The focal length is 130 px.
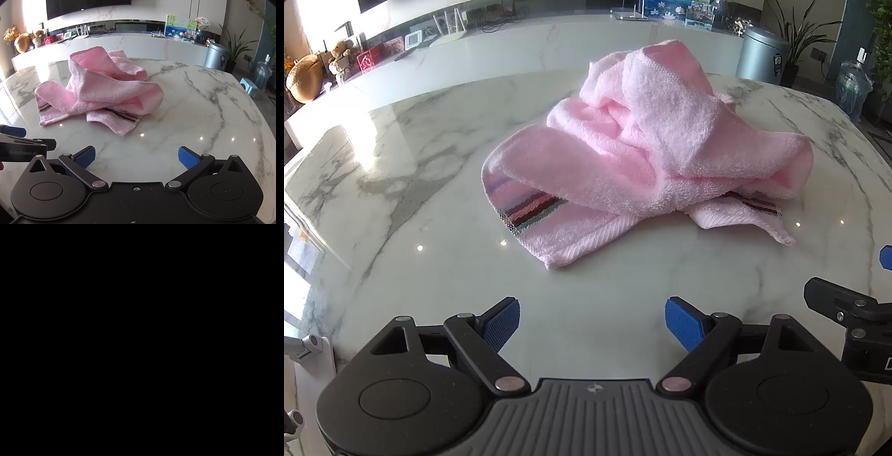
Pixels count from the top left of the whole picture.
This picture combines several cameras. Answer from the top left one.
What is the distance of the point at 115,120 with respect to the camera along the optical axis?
194 mm

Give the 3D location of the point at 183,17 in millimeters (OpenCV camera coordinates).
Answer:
(492, -1074, 992)

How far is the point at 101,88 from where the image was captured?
0.183 m

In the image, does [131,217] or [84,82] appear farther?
[84,82]

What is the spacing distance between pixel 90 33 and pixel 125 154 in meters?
1.631

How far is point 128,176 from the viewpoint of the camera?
15.2 centimetres

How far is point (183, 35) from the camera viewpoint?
3.305 feet

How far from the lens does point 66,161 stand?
0.074 m

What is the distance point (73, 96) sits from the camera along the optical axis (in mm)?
223

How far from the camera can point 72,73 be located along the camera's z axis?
7.19 inches

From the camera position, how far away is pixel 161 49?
1096 millimetres

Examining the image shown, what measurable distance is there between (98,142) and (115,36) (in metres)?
1.286

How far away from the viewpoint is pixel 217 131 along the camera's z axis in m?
0.210

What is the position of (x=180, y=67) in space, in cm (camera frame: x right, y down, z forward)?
(14.0, -16.5, 37.8)

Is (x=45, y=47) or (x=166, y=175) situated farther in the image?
(x=45, y=47)

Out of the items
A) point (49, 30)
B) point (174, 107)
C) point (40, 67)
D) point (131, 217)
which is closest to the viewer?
point (131, 217)

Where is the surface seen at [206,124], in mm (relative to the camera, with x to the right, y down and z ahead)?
(132, 13, 220)

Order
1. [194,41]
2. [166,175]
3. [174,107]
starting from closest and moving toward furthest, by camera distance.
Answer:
[166,175] → [174,107] → [194,41]

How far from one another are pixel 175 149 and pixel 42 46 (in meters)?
2.029

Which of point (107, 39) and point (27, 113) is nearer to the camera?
point (27, 113)

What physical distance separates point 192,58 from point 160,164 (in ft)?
3.980

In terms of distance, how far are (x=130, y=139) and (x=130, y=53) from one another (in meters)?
1.208

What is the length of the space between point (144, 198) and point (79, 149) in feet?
0.509
